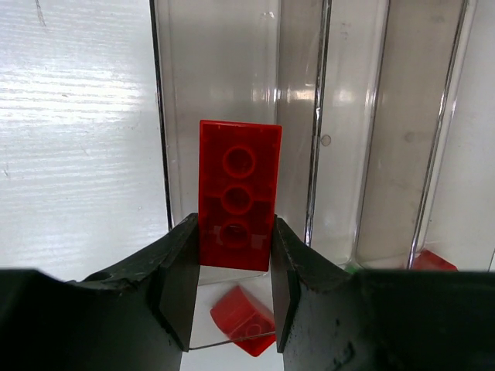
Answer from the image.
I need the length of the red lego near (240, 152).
Best guess, 0.063 m.
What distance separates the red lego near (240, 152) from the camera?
Approximately 0.124 m.
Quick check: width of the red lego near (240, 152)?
0.032 m, roughly.
